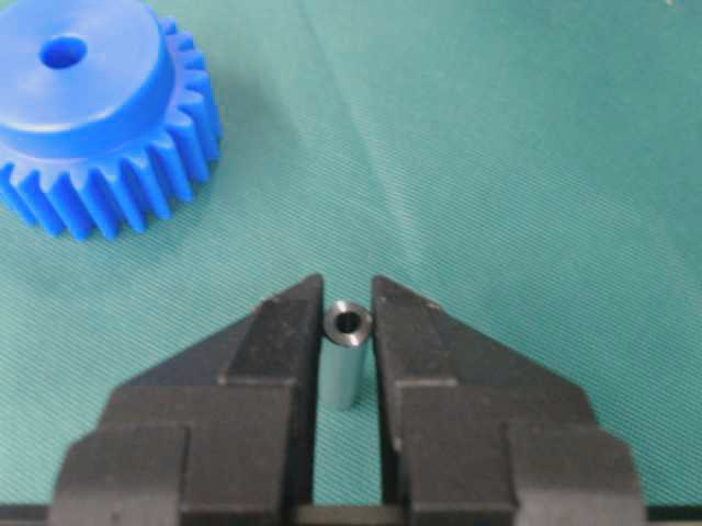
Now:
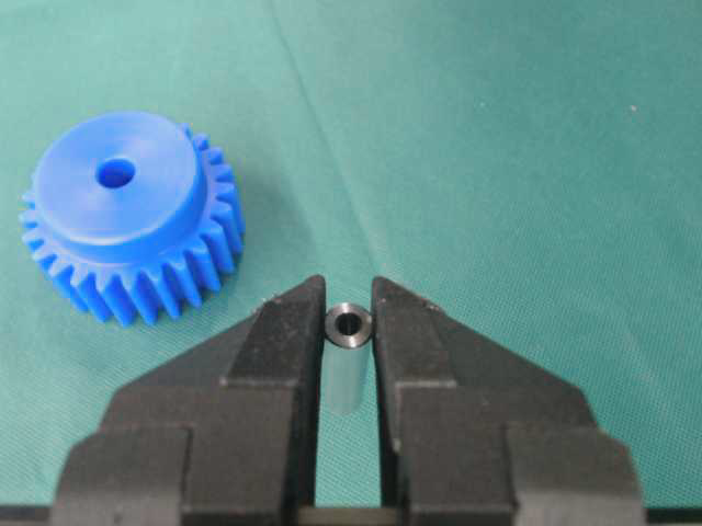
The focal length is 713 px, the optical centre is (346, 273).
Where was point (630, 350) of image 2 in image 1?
[672, 266]
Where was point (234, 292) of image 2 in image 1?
[208, 203]
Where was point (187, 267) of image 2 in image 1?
[150, 167]
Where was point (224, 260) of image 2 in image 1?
[196, 164]
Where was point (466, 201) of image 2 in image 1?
[479, 101]
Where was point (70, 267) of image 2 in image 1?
[9, 164]
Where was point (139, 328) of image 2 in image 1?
[97, 243]
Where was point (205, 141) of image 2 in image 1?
[173, 25]
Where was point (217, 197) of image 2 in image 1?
[186, 86]
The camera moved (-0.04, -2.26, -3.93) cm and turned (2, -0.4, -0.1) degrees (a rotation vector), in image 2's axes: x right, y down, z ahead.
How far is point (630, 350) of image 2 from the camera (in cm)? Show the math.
In image 1: (672, 266)
Lens distortion: small
Without the rotation = (672, 266) rotated by (-2, 0.4, 0.1) degrees = (678, 291)
Disparity in y = 291 - 350 = -59 px
Pixels from centre = 291 - 273 = 18 px
Depth = (focal length × move down - pixels from centre × move ahead) / disparity = (713 × (-2.26) - 18 × (-3.93)) / (-59) = (-1611.38 - (-70.74)) / (-59) = -1540.64 / (-59) = 26.1 cm
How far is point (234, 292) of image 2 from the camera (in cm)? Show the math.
In image 1: (208, 203)
Lens distortion: small
Without the rotation = (208, 203) rotated by (-2, 0.4, 0.1) degrees = (214, 228)
Disparity in y = 228 - 292 = -64 px
Pixels from centre = 228 - 273 = -45 px
Depth = (focal length × move down - pixels from centre × move ahead) / disparity = (713 × (-2.26) - (-45) × (-3.93)) / (-64) = (-1611.38 - 176.85) / (-64) = -1788.23 / (-64) = 27.9 cm
